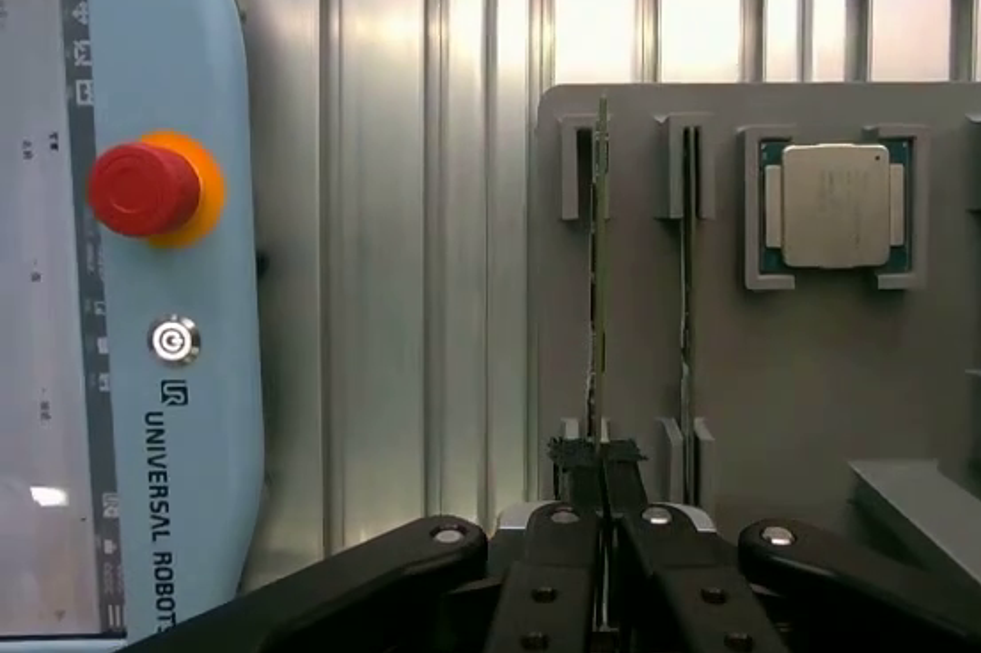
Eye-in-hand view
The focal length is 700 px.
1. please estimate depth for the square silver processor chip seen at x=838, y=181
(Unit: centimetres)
24.5 centimetres, roughly.
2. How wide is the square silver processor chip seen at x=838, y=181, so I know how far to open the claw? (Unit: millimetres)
About 38 millimetres across.
